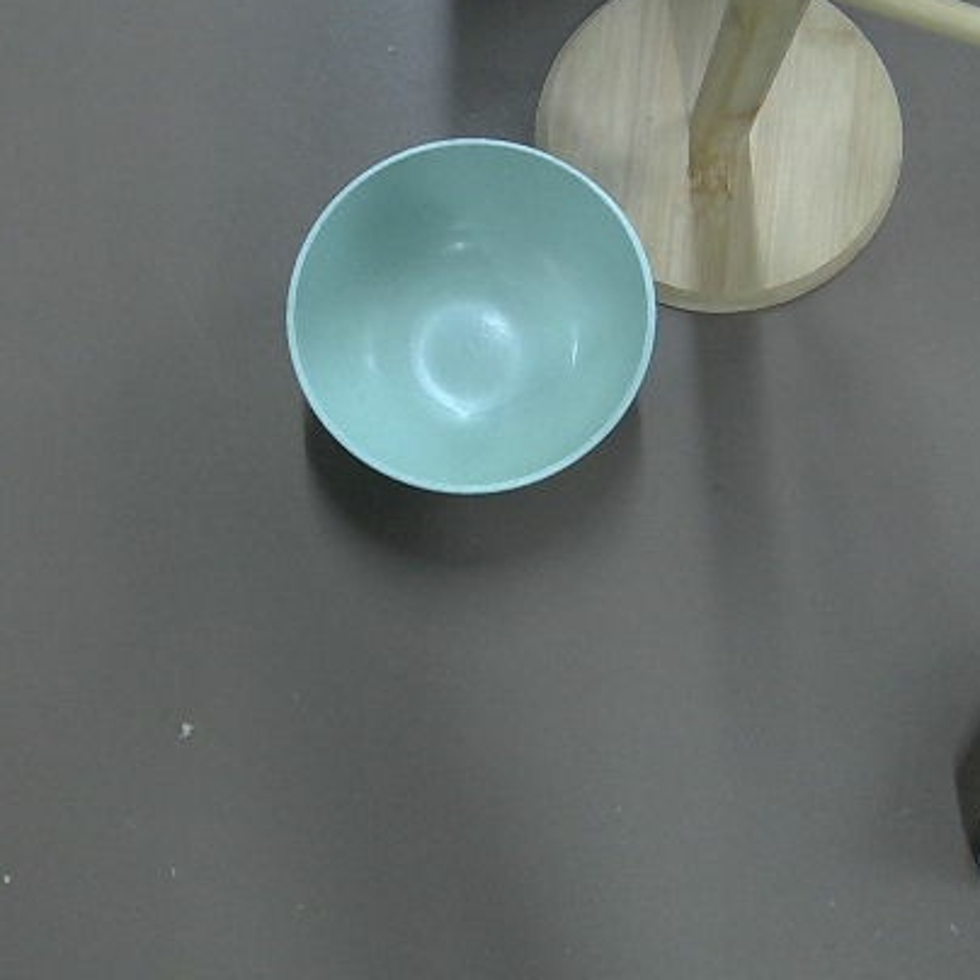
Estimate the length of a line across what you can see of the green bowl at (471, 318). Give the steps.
Real span ≈ 13.4 cm
Edge pixels: (287, 316), (653, 316)
Span in pixels = 653 - 287 = 366 px
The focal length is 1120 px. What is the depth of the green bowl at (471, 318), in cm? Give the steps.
Distance from the camera = focal length · real span / span in pixels = 1120 · 13.4 / 366 = 41.0 cm
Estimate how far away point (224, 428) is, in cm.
46.4
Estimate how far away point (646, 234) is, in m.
0.458
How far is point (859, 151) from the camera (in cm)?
45.9
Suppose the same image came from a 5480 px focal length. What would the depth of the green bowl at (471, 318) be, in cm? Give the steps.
Distance from the camera = focal length · real span / span in pixels = 5480 · 13.4 / 366 = 200.6 cm
